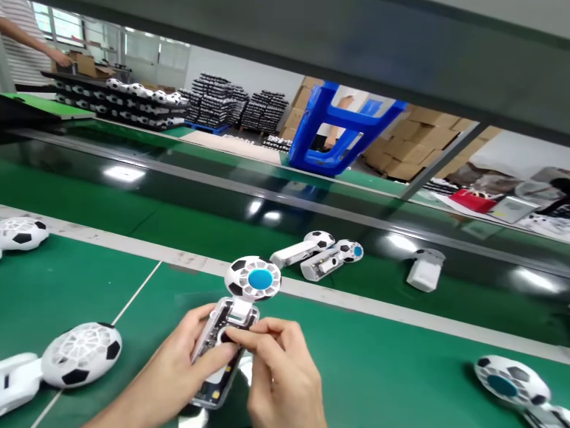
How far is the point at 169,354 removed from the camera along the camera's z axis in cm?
18.6

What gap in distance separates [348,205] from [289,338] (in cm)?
108.2

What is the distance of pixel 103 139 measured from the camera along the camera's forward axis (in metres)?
1.017

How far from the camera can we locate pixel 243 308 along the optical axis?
9.59 inches

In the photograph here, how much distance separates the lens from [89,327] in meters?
0.197

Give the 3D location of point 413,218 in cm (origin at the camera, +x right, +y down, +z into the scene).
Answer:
(62.1, 2.9, 129.7)

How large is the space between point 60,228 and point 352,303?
0.532 m

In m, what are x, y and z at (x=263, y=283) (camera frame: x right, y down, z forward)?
(-0.025, 0.097, 0.246)

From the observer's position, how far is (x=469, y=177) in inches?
284.52

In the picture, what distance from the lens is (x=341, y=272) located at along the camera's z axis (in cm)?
54.1

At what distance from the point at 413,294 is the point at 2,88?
1.734m

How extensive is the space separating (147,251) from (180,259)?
2.30 inches

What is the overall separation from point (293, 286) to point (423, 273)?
31.8 centimetres

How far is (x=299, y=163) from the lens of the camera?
3.627ft

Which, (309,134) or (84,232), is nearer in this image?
(84,232)

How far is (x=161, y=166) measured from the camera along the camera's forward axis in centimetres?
66.2

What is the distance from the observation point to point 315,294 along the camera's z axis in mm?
420

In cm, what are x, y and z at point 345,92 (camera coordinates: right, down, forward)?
(41.9, -116.8, 174.8)

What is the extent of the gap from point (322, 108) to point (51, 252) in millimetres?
1033
